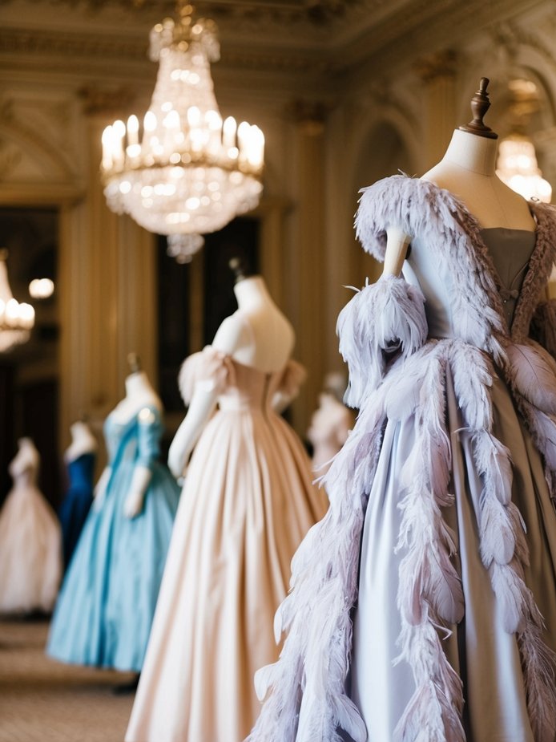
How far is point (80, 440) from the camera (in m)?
8.883
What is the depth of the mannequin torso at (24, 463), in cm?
964.8
